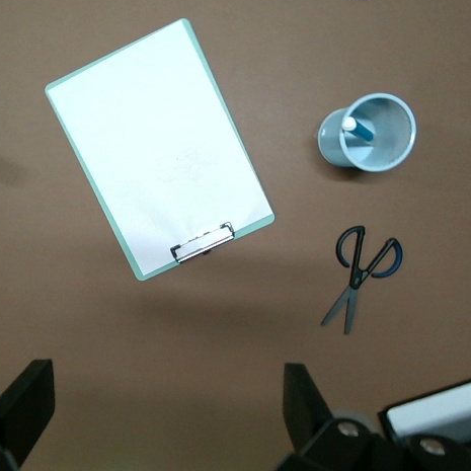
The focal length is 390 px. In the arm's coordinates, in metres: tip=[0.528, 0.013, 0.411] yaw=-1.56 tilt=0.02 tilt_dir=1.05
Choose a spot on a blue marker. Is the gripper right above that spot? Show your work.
Blue marker: at (351, 126)
Where the gripper would land: (193, 241)
Gap right in the picture ≈ 0.183 m
Gap up in the picture ≈ 0.143 m
Picture right, in the arm's axes = (cos(yaw), sin(yaw)) = (cos(-1.56), sin(-1.56)) = (0.011, -1.000)
Picture up, in the arm's axes = (-sin(yaw), cos(yaw)) = (1.000, 0.011)
Move = gap right × picture right + gap up × picture up = 0.183 × (0.011, -1.000) + 0.143 × (1.000, 0.011) = (0.145, -0.181) m
Target = tip + move = (0.528, 0.013) + (0.145, -0.181) = (0.673, -0.168) m
Length of the move = √(0.145² + (-0.181)²) = 0.232 m
Lined up (within 0.02 m)? 0.232 ≥ 0.02, so no
